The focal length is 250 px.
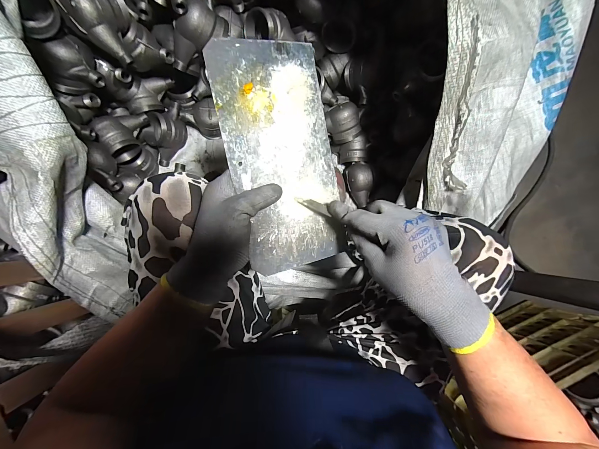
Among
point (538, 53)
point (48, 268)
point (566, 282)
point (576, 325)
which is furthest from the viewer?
point (576, 325)

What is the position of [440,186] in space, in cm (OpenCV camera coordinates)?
(24.9, -6.7, 44.6)

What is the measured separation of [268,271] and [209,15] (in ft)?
1.643

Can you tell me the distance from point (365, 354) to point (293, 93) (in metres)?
0.367

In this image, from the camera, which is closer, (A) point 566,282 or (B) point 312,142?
(B) point 312,142

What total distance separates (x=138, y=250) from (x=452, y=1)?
47.7 cm

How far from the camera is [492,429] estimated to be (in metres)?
0.245

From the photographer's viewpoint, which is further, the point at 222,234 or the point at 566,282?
the point at 566,282

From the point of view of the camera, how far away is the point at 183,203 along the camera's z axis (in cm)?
25.1

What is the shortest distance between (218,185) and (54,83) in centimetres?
50.0

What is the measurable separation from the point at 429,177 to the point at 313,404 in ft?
1.297

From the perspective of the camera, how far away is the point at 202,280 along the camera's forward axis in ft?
0.739

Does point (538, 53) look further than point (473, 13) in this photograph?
Yes

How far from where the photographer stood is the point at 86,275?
0.361m

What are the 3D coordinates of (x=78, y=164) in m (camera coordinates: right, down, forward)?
(-0.269, -0.073, 0.308)

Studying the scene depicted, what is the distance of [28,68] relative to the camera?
256 millimetres

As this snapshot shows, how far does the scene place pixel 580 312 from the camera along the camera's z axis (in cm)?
71.5

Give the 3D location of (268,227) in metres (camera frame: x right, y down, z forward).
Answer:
(-0.033, 0.003, 0.265)

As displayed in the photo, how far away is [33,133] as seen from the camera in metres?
0.259

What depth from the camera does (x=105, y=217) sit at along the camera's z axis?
0.374 m

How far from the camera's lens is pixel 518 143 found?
1.636 feet

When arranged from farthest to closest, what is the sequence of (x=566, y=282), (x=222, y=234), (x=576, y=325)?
(x=576, y=325) > (x=566, y=282) > (x=222, y=234)

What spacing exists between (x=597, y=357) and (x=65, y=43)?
1.235m
